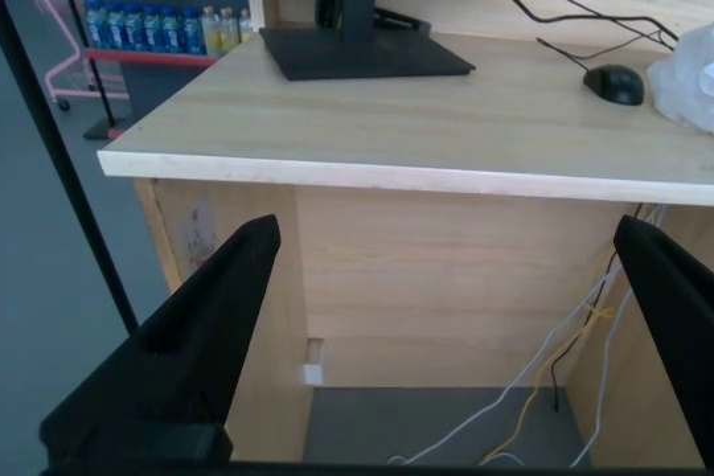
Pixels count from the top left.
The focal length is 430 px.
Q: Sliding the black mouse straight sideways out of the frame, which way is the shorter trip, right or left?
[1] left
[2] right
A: 2
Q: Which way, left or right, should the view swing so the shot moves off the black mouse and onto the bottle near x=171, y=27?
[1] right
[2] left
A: 2
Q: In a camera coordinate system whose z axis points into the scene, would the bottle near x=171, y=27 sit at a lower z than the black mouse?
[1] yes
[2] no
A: 2
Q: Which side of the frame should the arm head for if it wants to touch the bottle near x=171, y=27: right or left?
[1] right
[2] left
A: 2
